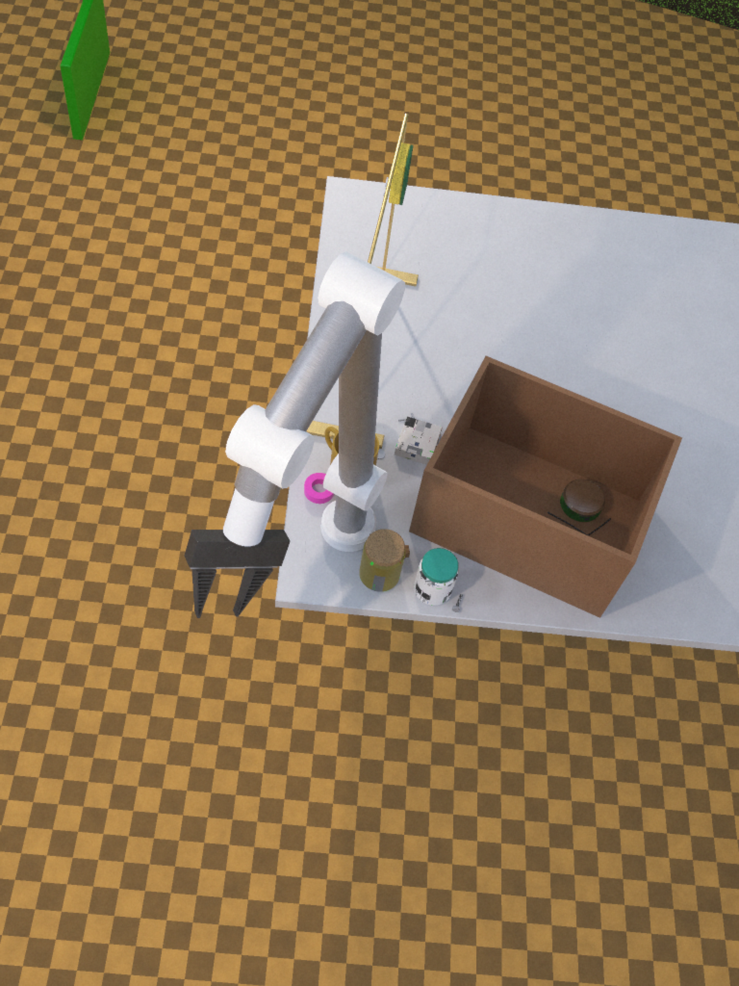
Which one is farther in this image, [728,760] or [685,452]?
[728,760]

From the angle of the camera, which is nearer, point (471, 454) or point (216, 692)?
point (471, 454)

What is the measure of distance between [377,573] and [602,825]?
3.674ft

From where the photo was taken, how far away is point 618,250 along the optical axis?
8.305 feet

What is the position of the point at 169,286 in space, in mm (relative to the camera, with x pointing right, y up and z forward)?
(-646, 668, 3415)

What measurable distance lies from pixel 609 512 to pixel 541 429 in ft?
0.714

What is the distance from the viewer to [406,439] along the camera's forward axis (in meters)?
2.148

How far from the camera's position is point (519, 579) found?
202.1 centimetres

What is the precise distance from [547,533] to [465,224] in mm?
982

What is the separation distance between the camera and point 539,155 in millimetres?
3921

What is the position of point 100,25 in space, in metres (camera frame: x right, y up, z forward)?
(-0.973, 1.689, 3.816)

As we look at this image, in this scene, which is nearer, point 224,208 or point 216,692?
point 216,692

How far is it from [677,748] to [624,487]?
947mm

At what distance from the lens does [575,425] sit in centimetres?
205.5

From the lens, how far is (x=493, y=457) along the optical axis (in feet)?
7.126

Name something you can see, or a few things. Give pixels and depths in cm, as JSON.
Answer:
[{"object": "jar", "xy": [436, 576], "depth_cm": 189.9}]

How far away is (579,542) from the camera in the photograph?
1.841m

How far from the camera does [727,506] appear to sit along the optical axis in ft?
7.102
